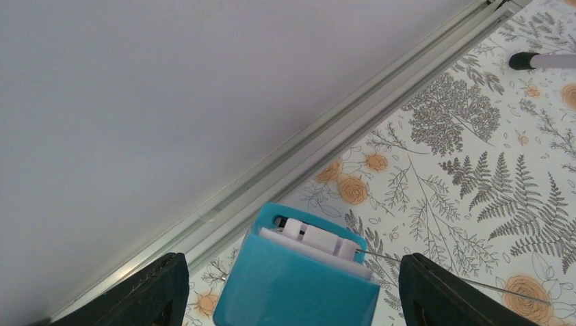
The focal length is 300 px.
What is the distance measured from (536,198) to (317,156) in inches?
8.58

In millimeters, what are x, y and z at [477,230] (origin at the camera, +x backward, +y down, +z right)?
(-275, 64, 178)

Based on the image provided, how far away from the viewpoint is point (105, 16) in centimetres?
11.6

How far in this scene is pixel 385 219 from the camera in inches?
10.97

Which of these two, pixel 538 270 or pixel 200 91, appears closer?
pixel 200 91

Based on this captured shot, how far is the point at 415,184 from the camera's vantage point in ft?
0.957

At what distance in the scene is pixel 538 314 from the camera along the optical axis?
25.0 cm

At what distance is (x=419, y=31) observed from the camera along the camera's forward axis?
0.327 metres

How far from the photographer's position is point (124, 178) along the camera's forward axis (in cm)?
19.2

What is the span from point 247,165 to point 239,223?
0.181 feet

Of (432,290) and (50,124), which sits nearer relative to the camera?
(432,290)

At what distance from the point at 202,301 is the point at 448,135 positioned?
0.958 ft

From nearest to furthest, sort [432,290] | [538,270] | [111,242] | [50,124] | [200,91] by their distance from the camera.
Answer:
[432,290]
[50,124]
[200,91]
[111,242]
[538,270]

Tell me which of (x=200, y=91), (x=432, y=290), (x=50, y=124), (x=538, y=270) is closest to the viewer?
(x=432, y=290)

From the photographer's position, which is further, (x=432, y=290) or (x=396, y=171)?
(x=396, y=171)

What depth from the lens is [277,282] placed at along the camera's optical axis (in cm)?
8.3

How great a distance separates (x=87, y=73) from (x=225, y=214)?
0.591 ft

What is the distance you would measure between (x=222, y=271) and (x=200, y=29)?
7.89 inches

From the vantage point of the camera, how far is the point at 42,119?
13.0 centimetres

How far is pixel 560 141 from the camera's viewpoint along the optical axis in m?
0.308

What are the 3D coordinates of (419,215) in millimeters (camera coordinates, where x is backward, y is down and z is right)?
(-280, 50, 125)

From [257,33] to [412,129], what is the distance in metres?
0.211

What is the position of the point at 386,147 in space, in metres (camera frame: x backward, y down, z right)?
(-0.308, -0.016, 0.102)
